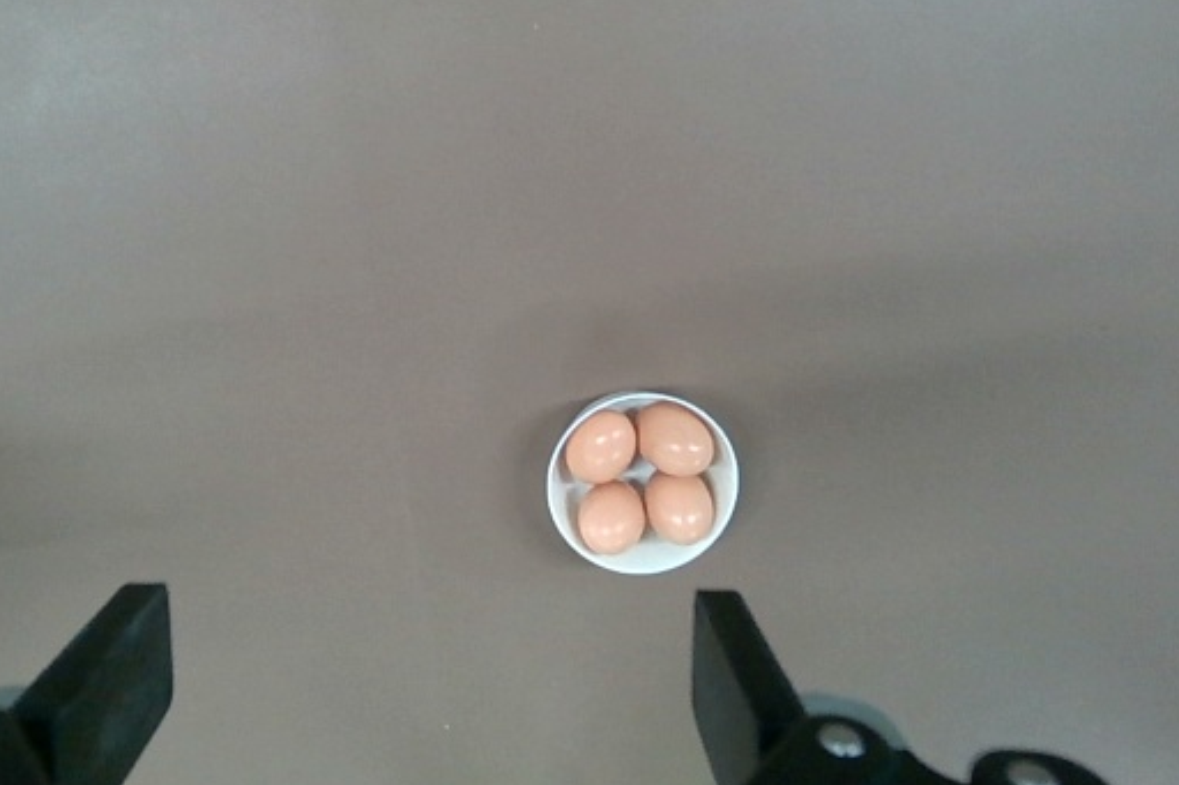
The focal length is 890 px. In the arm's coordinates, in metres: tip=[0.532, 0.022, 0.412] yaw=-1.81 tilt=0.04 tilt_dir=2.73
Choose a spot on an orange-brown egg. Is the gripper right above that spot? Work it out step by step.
Orange-brown egg: pixel (680, 500)
Where the gripper would land: (478, 280)
Gap right in the image ~ 0.122 m
Gap up in the image ~ -0.130 m
Image right, in the arm's axes = (cos(yaw), sin(yaw)) = (cos(-1.81), sin(-1.81)) = (-0.237, -0.972)
Image up, in the arm's axes = (-sin(yaw), cos(yaw)) = (0.972, -0.237)
Move = gap right * image right + gap up * image up = 0.122 * (-0.237, -0.972) + (-0.130) * (0.972, -0.237) = (-0.155, -0.088) m
Goal = tip + move = (0.532, 0.022) + (-0.155, -0.088) = (0.377, -0.066) m
Distance to move = sqrt((-0.155)**2 + (-0.088)**2) = 0.178 m
Lined up (within 0.02 m)? 0.178 >= 0.02, so no
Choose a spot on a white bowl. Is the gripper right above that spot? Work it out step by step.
White bowl: pixel (655, 555)
Where the gripper would land: (478, 280)
Gap right in the image ~ 0.110 m
Gap up in the image ~ -0.171 m
Image right, in the arm's axes = (cos(yaw), sin(yaw)) = (cos(-1.81), sin(-1.81)) = (-0.237, -0.972)
Image up, in the arm's axes = (-sin(yaw), cos(yaw)) = (0.972, -0.237)
Move = gap right * image right + gap up * image up = 0.110 * (-0.237, -0.972) + (-0.171) * (0.972, -0.237) = (-0.192, -0.066) m
Goal = tip + move = (0.532, 0.022) + (-0.192, -0.066) = (0.340, -0.044) m
Distance to move = sqrt((-0.192)**2 + (-0.066)**2) = 0.203 m
Lined up (within 0.02 m)? 0.203 >= 0.02, so no
